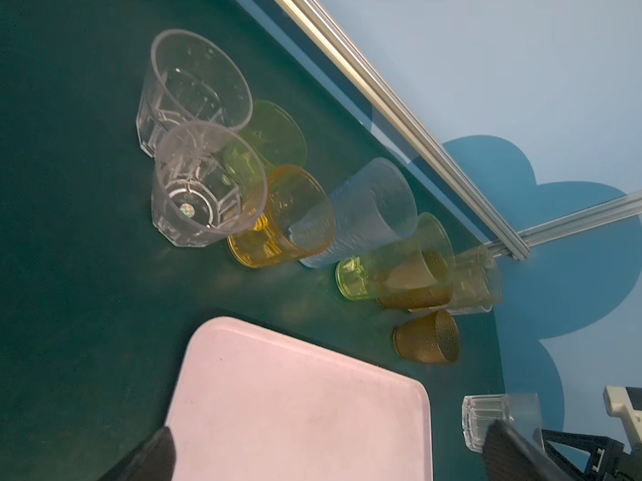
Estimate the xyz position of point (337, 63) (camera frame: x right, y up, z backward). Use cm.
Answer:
(2.5, 23.5, -45.8)

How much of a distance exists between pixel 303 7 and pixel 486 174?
1.621ft

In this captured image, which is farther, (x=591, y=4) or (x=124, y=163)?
(x=591, y=4)

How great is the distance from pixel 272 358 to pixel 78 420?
0.16 meters

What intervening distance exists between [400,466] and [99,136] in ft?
1.60

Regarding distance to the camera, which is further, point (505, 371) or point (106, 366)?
point (505, 371)

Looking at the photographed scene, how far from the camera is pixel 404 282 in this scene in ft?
1.15

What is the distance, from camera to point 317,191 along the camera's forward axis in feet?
1.05

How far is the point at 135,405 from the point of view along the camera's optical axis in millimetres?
231

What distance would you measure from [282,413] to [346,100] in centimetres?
48.3

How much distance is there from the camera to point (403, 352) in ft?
1.50

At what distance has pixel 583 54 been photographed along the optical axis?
462 mm

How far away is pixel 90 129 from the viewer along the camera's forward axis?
275 mm

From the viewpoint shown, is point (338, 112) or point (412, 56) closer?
point (412, 56)

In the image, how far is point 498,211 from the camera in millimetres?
727

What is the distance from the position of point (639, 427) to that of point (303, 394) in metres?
0.40

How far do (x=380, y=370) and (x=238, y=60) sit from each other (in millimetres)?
435

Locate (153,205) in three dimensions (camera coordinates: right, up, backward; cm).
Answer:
(-14.1, 2.6, -26.5)

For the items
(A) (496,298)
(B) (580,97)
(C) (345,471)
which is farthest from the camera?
(B) (580,97)

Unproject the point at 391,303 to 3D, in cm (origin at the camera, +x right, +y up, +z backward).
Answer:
(10.8, -9.3, -46.1)

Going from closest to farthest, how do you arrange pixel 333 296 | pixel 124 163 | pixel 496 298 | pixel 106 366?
pixel 106 366
pixel 124 163
pixel 333 296
pixel 496 298

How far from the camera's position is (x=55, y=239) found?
0.769ft

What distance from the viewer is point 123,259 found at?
0.26m
